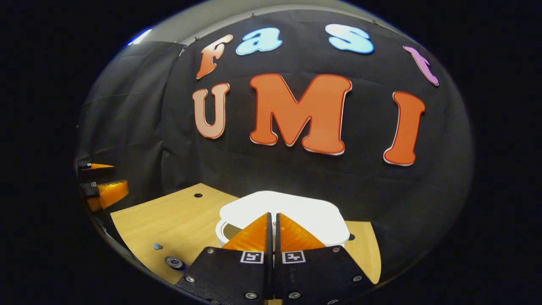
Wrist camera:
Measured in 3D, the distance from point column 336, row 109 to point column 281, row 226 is 41.0 cm.
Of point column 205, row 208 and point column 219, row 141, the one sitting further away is point column 219, row 141.
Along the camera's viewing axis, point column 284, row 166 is 52.2 cm out.
